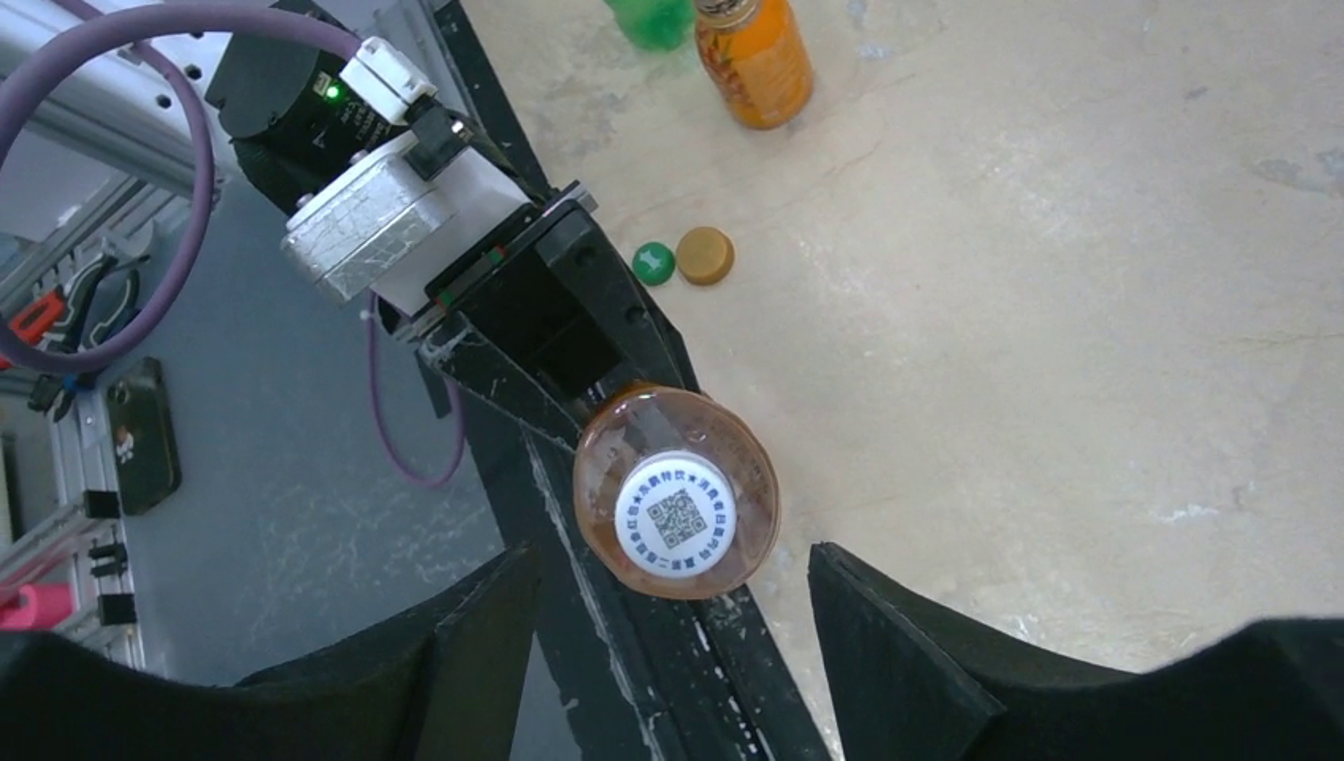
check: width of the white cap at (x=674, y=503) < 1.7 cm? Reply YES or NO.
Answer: NO
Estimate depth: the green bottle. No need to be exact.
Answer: about 52 cm
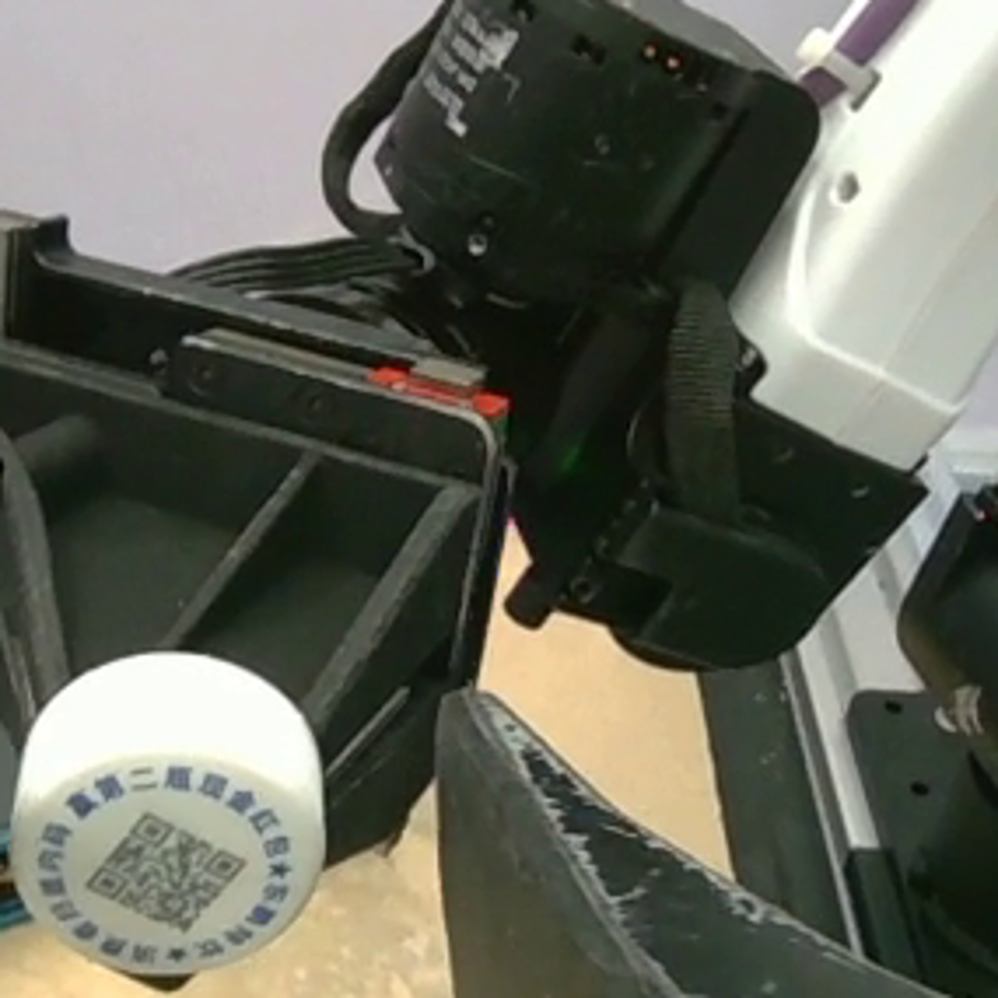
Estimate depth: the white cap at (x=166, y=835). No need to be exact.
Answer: about 14 cm
